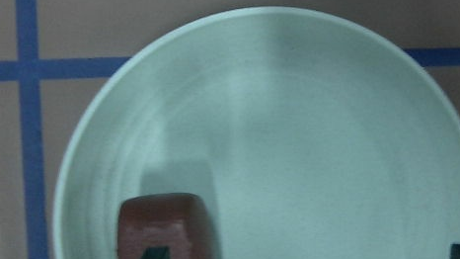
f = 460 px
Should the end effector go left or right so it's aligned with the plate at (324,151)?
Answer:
right
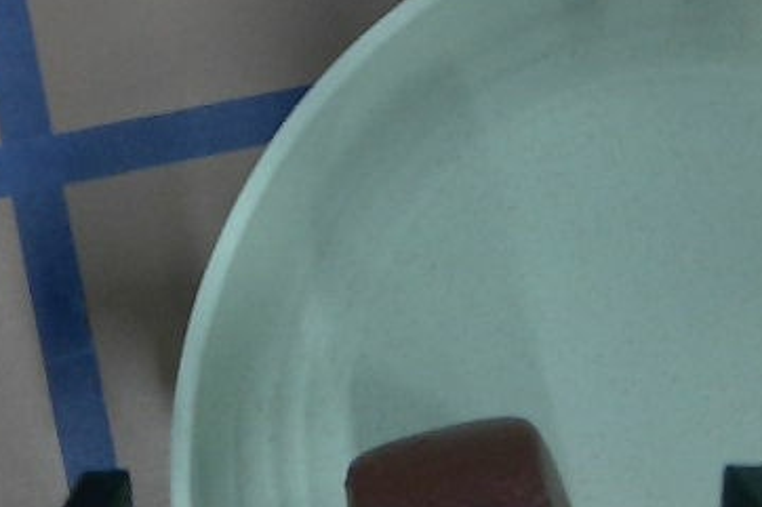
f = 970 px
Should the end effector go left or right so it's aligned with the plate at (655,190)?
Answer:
right
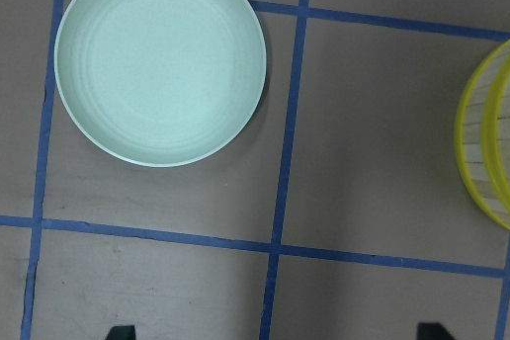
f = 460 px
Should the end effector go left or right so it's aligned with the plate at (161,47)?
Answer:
left
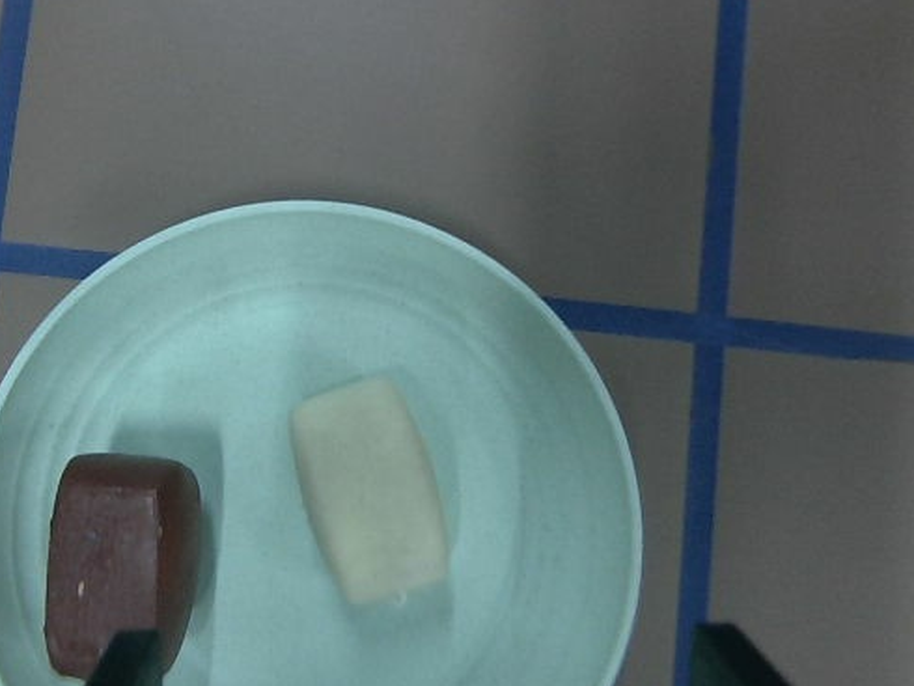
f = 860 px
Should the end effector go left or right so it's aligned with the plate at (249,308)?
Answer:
left
